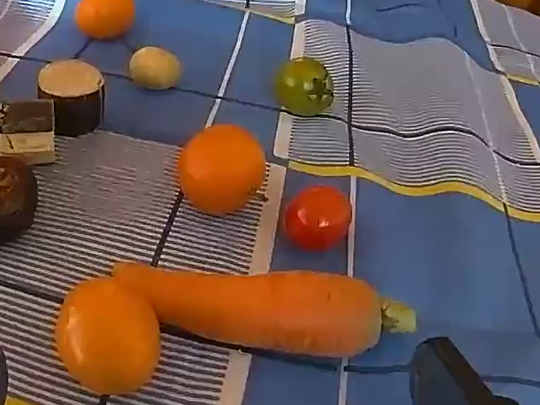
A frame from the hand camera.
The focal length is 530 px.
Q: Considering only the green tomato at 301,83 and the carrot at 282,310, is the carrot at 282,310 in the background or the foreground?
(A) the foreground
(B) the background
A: A
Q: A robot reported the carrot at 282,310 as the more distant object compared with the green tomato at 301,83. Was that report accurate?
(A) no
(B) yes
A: A
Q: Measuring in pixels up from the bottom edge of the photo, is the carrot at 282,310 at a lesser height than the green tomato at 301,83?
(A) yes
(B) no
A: A
